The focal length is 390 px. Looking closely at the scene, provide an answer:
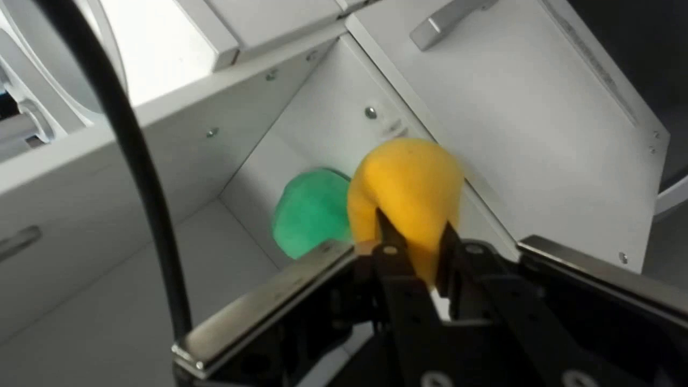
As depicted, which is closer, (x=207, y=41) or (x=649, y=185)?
(x=207, y=41)

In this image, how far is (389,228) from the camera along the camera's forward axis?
0.488 feet

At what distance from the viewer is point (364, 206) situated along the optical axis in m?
0.17

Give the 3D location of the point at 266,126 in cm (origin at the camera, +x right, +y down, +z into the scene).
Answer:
(-5.9, -5.1, 30.0)

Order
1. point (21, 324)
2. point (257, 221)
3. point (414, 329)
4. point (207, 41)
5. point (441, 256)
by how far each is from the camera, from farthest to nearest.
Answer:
point (257, 221), point (21, 324), point (207, 41), point (441, 256), point (414, 329)

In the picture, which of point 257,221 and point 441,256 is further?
point 257,221

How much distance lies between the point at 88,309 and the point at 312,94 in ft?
0.88

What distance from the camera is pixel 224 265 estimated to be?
1.339 ft

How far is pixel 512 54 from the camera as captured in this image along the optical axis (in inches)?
11.43

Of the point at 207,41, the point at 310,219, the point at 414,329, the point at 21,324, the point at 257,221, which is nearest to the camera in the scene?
the point at 414,329

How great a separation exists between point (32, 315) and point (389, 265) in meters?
0.31

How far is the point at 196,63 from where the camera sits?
0.18 meters

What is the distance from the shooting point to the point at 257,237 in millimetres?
430

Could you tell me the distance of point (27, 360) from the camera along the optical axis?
30.7 centimetres

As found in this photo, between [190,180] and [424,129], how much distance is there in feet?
0.55

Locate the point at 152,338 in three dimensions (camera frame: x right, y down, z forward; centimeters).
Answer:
(-17.1, 13.0, 35.3)

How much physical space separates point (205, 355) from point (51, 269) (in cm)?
19.8

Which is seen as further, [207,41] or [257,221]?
[257,221]

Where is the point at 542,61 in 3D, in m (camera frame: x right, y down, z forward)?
(0.156, -0.105, 0.310)

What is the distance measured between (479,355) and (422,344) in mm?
15

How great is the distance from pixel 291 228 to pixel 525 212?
14.6 cm

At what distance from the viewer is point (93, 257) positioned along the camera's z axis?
26.7 cm

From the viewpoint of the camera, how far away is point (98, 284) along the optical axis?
0.35 metres
